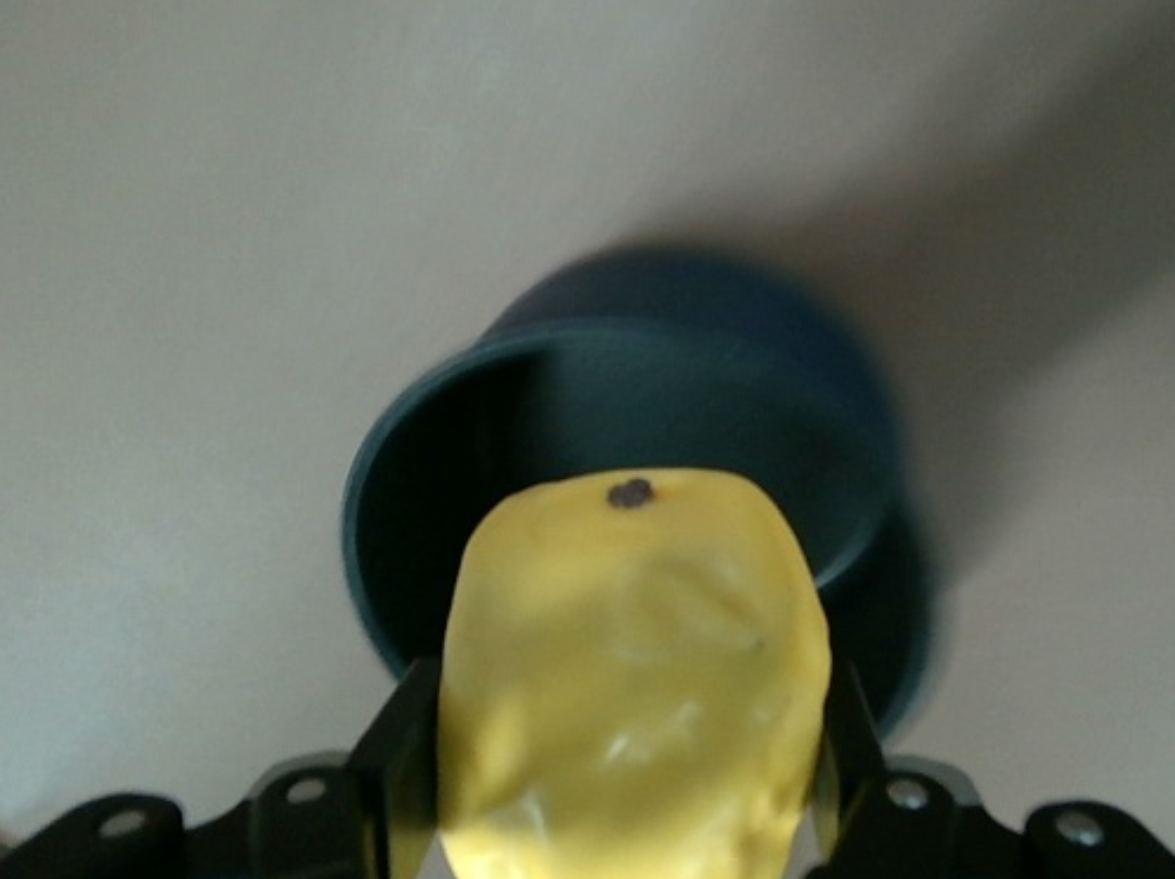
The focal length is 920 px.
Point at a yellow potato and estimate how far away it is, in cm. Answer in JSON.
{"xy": [637, 672], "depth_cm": 12.7}
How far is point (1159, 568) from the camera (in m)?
0.302
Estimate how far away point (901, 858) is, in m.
0.100
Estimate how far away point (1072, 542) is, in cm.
30.4
